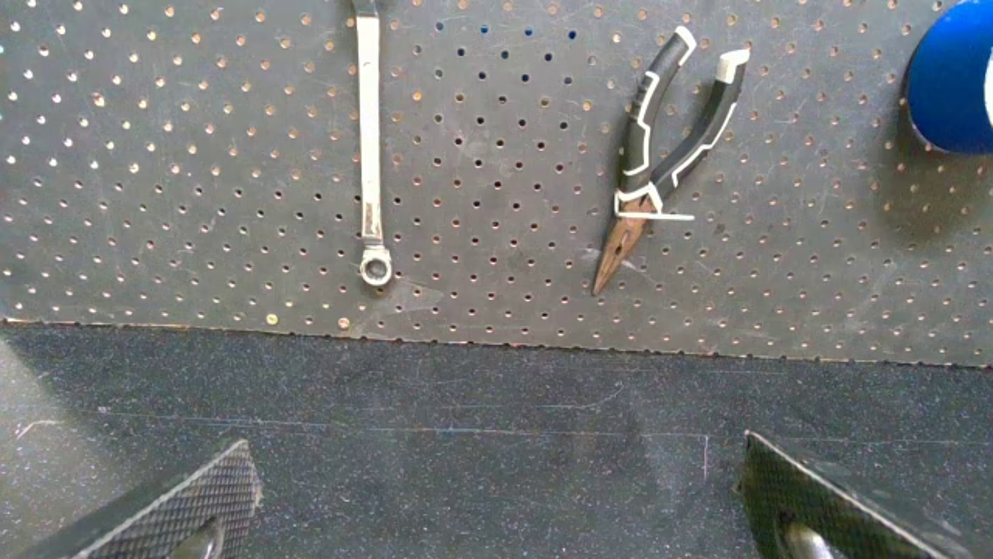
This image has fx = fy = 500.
- Gripper frame: the pegboard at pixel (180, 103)'s up/down offset from the tool axis? (Unit: centimeters) No need to be exact.
- 3 centimeters up
- Which way should you move, and how far in each direction, so you point directly at the blue tape roll? (Unit: centimeters) No need to be exact.
- 25 centimeters to the right, 5 centimeters up
- Would the tool's pointing direction hit within 4 centimeters of the pliers at pixel (649, 185)? (yes/no)
- No
- How far across, left or right, is the silver wrench from the jaws? (Unit: centimeters) No need to be exact.
- 9 centimeters to the left
- I'm aiming for the pegboard: left or right from here?
- Left
- gripper pushed 43 centimeters where it points... still short of the pegboard? (yes/no)
- No
- if the hand moves 60 centimeters straight ahead, does it still fall short of the silver wrench
(yes/no)
- No
